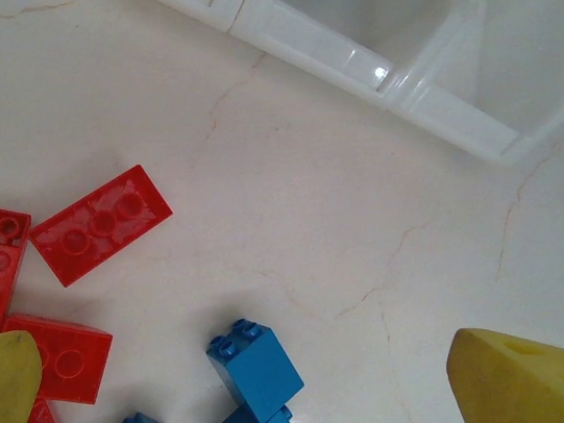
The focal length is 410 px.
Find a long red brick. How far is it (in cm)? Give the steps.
Location: (99, 224)
Opposite edges: (46, 260), (155, 186)
Apparent size = sqrt((155 - 46)^2 + (260 - 186)^2) = 132 px
Real size ≈ 6.3 cm
Distance from the camera = focal length * real size / apparent size = 410 * 6.3 / 132 = 19.6 cm
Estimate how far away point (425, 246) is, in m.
0.310
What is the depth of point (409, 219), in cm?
30.7
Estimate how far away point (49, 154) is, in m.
0.218
